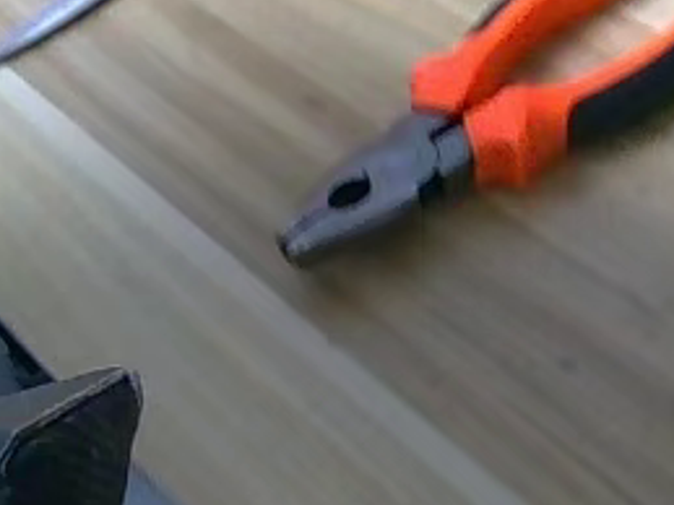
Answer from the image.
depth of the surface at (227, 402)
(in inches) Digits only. 9.2
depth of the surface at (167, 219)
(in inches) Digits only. 10.9
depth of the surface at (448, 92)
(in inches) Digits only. 10.8
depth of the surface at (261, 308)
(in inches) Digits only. 9.9
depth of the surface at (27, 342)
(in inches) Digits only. 10.2
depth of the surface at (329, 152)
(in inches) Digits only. 11.2
